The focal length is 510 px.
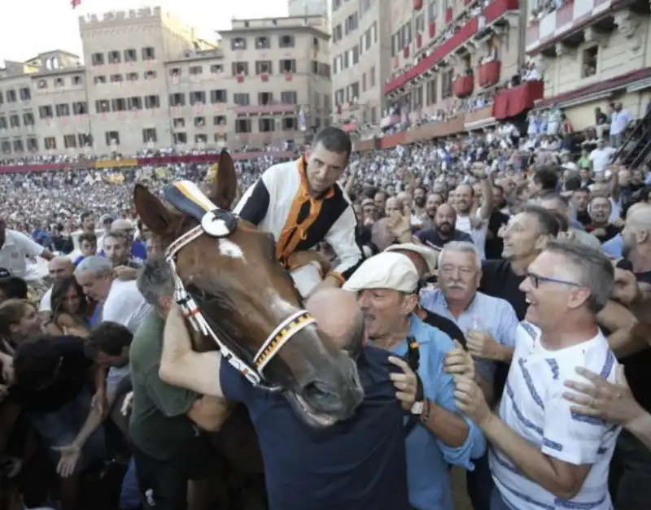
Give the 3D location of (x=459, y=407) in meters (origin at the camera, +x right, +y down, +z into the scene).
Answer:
(0.61, 0.70, 2.34)

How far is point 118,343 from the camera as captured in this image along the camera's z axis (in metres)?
3.86

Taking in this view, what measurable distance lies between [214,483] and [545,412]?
7.63ft

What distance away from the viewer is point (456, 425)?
2.43 metres

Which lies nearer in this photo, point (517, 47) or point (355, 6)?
point (517, 47)

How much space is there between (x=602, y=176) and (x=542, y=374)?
908cm

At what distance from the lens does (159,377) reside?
107 inches

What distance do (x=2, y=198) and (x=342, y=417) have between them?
61.3 meters

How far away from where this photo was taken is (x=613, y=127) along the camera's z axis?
15195 mm

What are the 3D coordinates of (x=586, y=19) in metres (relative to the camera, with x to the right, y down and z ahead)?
(9.32, -8.41, 18.27)

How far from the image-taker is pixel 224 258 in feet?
7.03

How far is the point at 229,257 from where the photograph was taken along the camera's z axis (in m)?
2.14

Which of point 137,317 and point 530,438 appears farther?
point 137,317

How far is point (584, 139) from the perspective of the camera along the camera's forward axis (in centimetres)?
1670

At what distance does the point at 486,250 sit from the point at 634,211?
2.86 metres

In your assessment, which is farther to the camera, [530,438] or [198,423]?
[198,423]

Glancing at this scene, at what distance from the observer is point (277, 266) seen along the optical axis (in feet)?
7.26

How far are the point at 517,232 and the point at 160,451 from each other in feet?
10.6

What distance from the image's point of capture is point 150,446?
3.05 meters

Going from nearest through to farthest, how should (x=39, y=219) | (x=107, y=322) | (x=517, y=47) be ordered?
1. (x=107, y=322)
2. (x=517, y=47)
3. (x=39, y=219)

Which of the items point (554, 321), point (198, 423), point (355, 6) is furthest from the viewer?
point (355, 6)

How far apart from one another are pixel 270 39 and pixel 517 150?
52.8 m

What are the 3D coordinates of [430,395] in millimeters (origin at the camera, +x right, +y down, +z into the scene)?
(555, 747, 2711)
